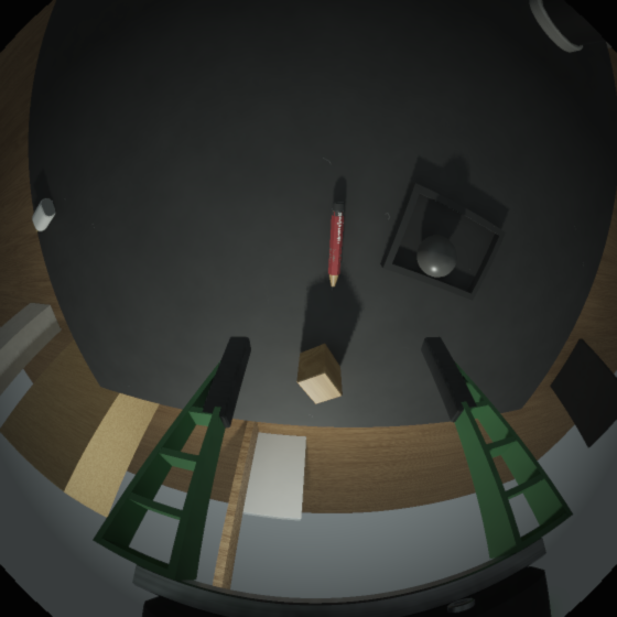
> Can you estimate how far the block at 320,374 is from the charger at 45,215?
about 16.3 in
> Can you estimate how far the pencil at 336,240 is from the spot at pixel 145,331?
about 10.8 in
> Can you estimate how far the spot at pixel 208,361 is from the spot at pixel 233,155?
about 9.9 in
